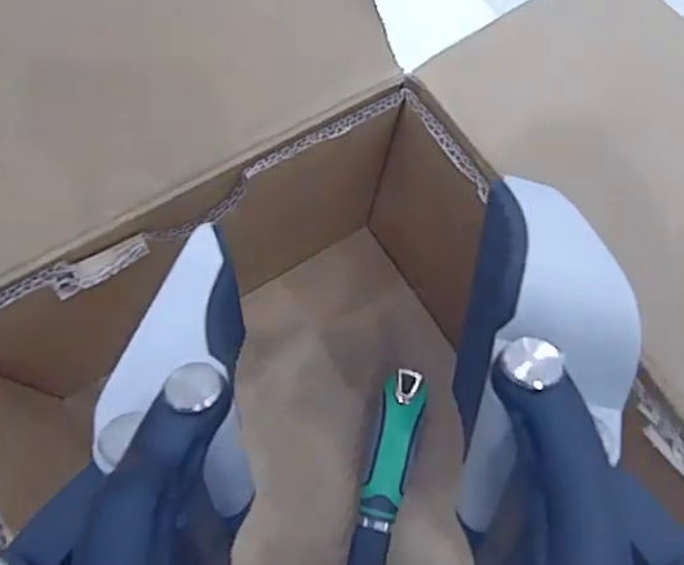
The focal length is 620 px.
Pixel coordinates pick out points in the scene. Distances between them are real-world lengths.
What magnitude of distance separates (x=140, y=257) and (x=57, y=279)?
3.5 centimetres

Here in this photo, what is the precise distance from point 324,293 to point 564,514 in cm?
34.1

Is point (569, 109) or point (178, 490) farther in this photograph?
point (569, 109)

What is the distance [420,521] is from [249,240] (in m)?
0.187

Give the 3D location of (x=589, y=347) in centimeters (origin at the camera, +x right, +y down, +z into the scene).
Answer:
(3.5, 1.0, 8.8)

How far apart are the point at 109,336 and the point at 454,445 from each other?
0.206 m

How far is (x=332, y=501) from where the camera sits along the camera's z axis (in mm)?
376

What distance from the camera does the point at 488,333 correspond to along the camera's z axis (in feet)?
0.309

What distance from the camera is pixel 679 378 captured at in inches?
9.47

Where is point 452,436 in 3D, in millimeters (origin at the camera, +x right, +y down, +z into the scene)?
(65, 95, 389)

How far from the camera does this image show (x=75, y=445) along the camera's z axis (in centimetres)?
35.6

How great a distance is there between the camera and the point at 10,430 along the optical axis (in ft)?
0.913

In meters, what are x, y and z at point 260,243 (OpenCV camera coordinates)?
(-0.045, -0.018, 0.343)

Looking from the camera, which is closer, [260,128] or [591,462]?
[591,462]

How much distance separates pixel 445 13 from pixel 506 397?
47.3 cm

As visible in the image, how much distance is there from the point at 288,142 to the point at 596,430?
21.1cm

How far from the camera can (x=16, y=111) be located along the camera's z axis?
0.229 m

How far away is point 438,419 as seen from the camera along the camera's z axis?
391 mm

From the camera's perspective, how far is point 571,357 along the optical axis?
0.288 ft

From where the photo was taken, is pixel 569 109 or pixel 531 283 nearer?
pixel 531 283

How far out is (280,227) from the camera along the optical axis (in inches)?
13.38
